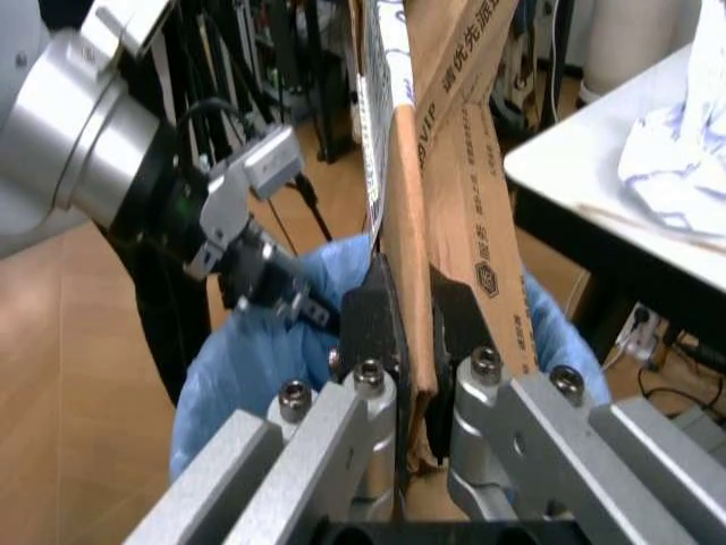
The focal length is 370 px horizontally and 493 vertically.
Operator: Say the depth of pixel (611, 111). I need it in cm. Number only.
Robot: 40.4
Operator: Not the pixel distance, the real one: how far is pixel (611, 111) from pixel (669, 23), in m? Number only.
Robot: 2.184
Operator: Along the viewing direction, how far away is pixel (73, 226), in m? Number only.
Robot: 1.932
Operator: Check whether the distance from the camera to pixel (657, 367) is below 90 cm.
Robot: no
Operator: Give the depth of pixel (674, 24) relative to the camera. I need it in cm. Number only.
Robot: 204.8
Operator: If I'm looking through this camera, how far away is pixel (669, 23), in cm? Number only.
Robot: 191.2
